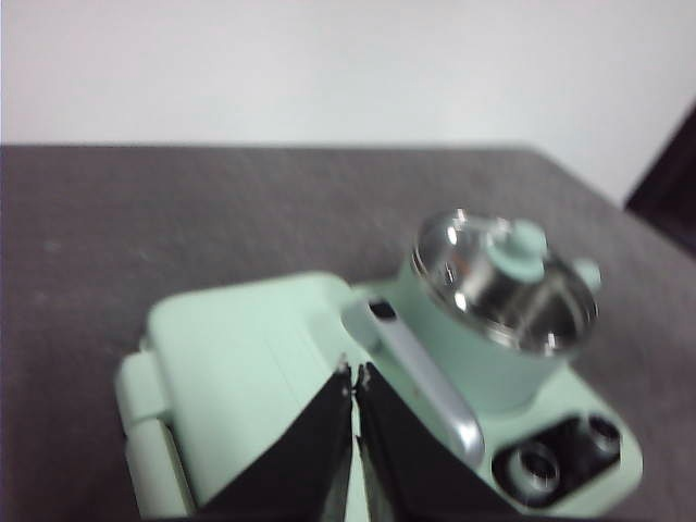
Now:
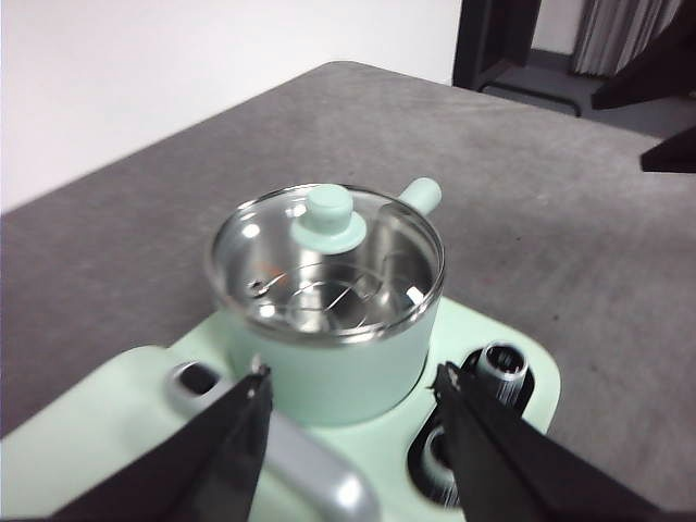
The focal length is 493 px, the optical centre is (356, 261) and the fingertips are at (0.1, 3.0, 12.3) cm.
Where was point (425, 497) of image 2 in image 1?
[501, 486]
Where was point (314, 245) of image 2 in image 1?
[501, 265]
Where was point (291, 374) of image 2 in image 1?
[443, 341]
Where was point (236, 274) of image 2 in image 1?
[430, 256]
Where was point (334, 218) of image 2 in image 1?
[527, 252]
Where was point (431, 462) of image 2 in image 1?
[517, 466]
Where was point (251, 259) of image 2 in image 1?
[448, 251]
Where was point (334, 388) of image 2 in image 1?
[464, 370]
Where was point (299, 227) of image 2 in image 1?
[493, 248]
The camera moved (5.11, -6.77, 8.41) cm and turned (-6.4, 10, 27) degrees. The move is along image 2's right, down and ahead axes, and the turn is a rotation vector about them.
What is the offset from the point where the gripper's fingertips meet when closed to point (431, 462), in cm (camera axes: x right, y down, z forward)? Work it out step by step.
Same point in image 1: (517, 466)
Lens distortion: small
Corrected for the turn = (517, 466) rotated by (6.4, -10, -27) degrees = (482, 330)
Disparity in y = 330 − 462 = -132 px
Pixels from centre = 330 − 261 = 69 px
Depth = (focal length × move down − pixels from centre × move ahead) / disparity = (493 × (-6.77) − 69 × 8.41) / (-132) = (-3337.61 − 580.29) / (-132) = -3917.9 / (-132) = 29.7 cm
Right of the camera = (x − centre x) × depth / focal length = (431 − 356) × 29.7 / 493 = 4.5 cm
Down from the camera = (y − centre y) × depth / focal length = (462 − 261) × 29.7 / 493 = 12.1 cm
From the fingertips = (right, down, depth) − fingertips = (4.5, 12.1, 29.7) − (0.1, 3.0, 12.3) = (4.4, 9.1, 17.4) cm
If I closed now, would that point be between the fingertips? no
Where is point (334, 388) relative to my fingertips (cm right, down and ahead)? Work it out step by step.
Same point in image 1: (464, 370)
Lens distortion: small
Corrected for the turn = (464, 370) rotated by (6.4, -10, -27) degrees = (402, 274)
Disparity in y = 274 − 388 = -114 px
Pixels from centre = 274 − 261 = 13 px
Depth = (focal length × move down − pixels from centre × move ahead) / disparity = (493 × (-6.77) − 13 × 8.41) / (-114) = (-3337.61 − 109.33) / (-114) = -3446.94 / (-114) = 30.2 cm
Right of the camera = (x − centre x) × depth / focal length = (334 − 356) × 30.2 / 493 = -1.3 cm
Down from the camera = (y − centre y) × depth / focal length = (388 − 261) × 30.2 / 493 = 7.8 cm
From the fingertips = (right, down, depth) − fingertips = (-1.3, 7.8, 30.2) − (0.1, 3.0, 12.3) = (-1.4, 4.8, 17.9) cm
If I closed now, would that point be between the fingertips? no
